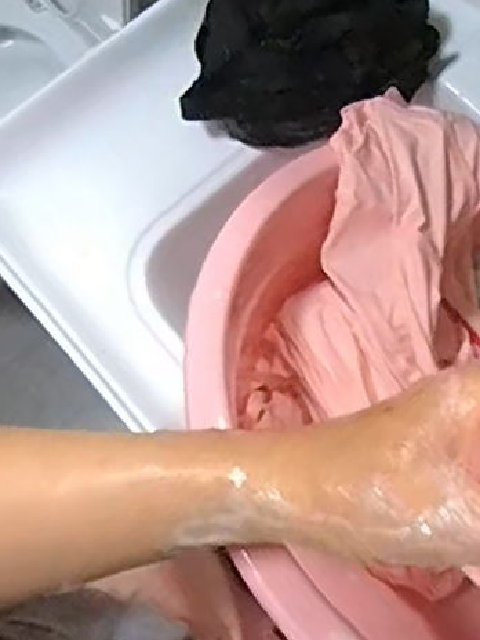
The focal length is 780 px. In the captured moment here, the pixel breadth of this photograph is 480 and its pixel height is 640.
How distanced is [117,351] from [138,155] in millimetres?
162

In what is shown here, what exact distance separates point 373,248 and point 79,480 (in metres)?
0.287

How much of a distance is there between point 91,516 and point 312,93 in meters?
0.399

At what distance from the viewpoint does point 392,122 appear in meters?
0.548

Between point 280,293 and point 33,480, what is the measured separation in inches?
10.43

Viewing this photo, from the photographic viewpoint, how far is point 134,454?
1.102ft

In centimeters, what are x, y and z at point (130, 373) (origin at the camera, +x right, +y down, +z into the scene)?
(-8.5, 4.0, 64.6)

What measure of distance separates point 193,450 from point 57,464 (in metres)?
0.057

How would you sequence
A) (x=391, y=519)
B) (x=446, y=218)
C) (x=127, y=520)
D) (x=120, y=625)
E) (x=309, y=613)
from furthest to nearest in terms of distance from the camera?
(x=446, y=218) → (x=120, y=625) → (x=309, y=613) → (x=127, y=520) → (x=391, y=519)

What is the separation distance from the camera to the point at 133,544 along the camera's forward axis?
33.8 centimetres

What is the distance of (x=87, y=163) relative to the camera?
2.146ft

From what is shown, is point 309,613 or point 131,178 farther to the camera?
point 131,178

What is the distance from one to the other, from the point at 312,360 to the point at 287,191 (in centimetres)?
11.8

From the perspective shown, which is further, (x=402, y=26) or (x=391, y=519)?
(x=402, y=26)

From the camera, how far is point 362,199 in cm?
53.1

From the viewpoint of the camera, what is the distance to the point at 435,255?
1.731 feet

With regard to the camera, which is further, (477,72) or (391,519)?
(477,72)

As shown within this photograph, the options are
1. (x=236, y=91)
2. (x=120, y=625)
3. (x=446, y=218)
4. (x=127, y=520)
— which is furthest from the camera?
(x=236, y=91)

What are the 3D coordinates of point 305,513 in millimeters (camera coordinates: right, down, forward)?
(26, 73, 305)

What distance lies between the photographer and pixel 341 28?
1.903ft

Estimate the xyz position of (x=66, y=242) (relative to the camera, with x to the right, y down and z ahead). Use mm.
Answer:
(-139, -65, 654)

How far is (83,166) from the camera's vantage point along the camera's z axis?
654 millimetres

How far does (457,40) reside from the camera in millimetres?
639
